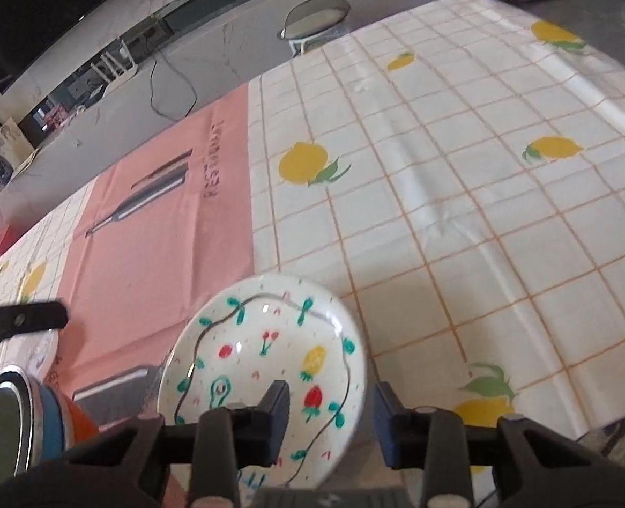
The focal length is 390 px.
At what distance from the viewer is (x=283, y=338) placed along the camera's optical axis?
0.774 ft

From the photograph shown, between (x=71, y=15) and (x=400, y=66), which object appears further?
(x=71, y=15)

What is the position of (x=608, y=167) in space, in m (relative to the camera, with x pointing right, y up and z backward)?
(0.218, 0.071, -0.236)

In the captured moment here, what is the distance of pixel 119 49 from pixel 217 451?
2.061 meters

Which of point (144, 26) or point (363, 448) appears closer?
point (363, 448)

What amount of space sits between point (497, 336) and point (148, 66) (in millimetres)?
1786

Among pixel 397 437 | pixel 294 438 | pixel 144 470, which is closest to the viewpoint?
pixel 144 470

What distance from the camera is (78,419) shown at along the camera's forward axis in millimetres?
219

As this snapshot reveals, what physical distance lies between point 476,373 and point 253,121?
1.274 feet

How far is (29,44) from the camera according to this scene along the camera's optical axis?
1372 millimetres

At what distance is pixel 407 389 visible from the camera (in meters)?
0.207

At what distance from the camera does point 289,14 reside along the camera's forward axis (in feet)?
4.284

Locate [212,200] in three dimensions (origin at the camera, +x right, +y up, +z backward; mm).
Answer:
(-101, 55, -398)

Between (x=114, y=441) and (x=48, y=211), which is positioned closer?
(x=114, y=441)

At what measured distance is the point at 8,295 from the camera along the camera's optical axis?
53.4 centimetres

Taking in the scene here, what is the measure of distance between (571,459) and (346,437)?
11.9 cm

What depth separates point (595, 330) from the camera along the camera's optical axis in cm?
17.9

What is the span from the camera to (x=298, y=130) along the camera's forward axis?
1.365 ft

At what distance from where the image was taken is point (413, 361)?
8.51 inches

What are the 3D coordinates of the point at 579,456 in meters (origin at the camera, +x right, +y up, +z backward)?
(0.053, -0.039, -0.059)

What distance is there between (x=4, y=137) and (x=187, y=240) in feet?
7.194

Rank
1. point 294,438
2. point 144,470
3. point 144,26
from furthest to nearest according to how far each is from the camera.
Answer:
1. point 144,26
2. point 294,438
3. point 144,470

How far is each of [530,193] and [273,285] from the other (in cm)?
18.8
